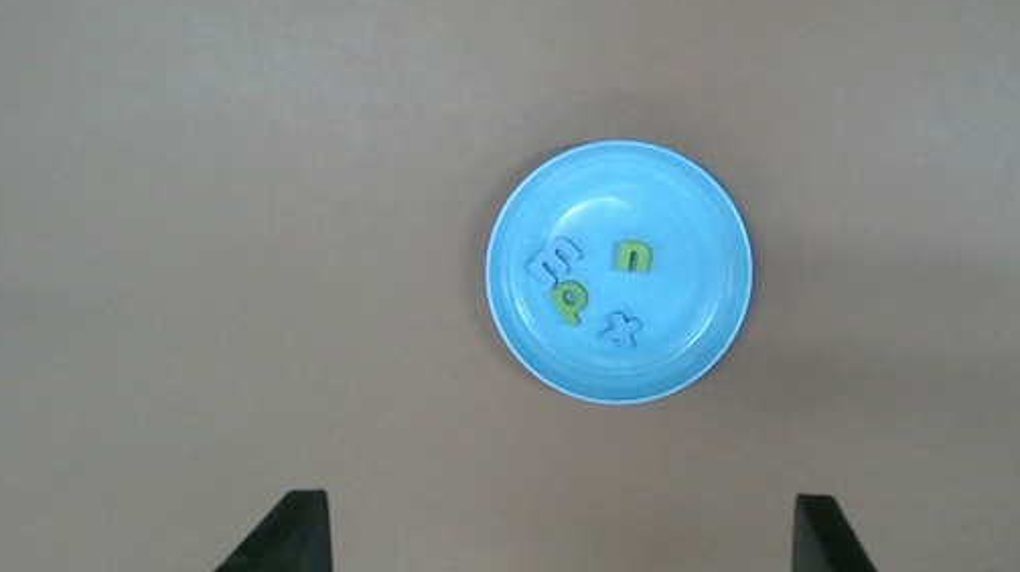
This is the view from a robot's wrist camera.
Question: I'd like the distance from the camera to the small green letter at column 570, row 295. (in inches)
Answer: 23.9 in.

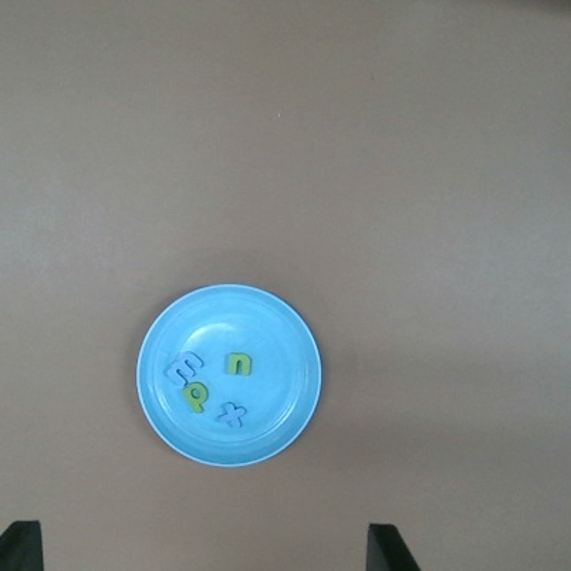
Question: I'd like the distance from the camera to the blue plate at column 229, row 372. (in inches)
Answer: 24.3 in.

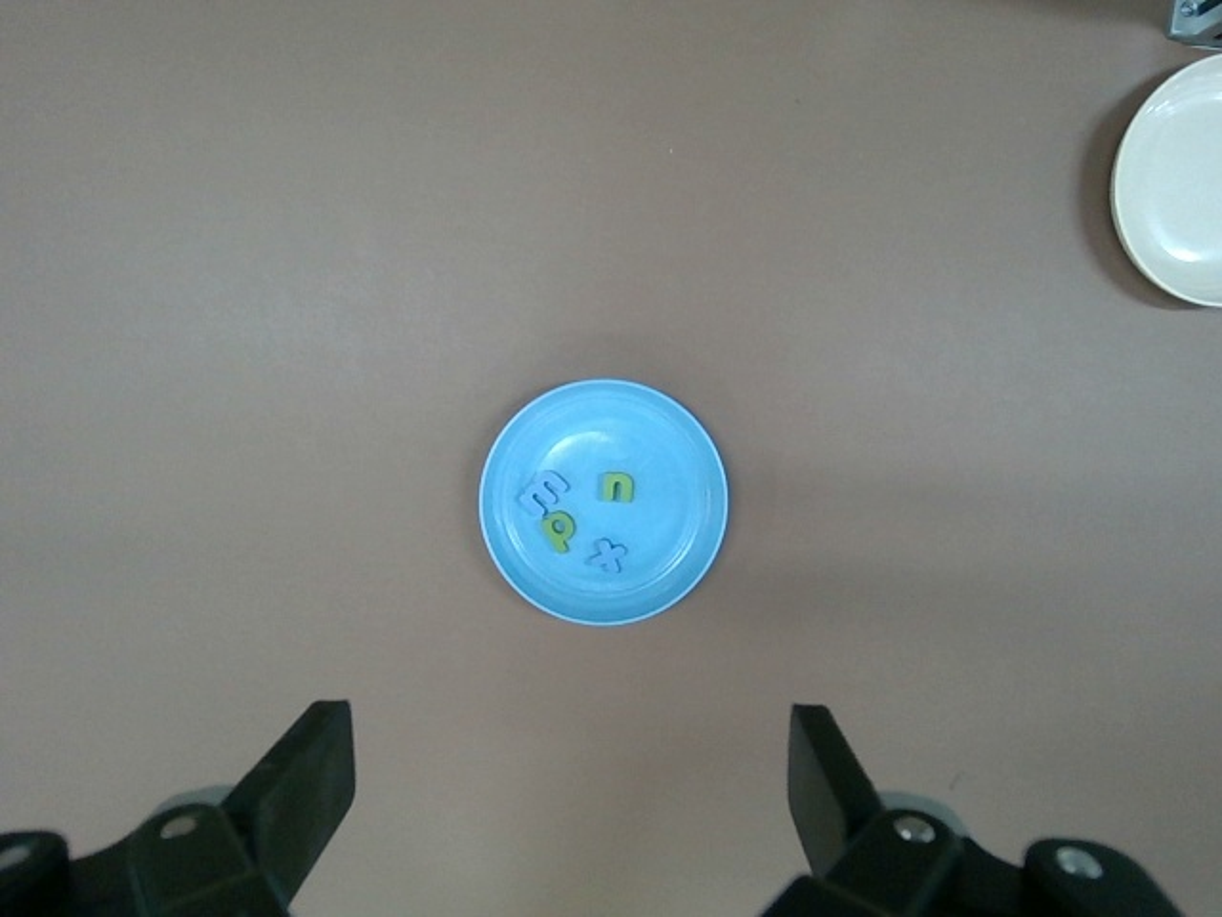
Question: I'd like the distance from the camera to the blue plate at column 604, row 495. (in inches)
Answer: 24.2 in.

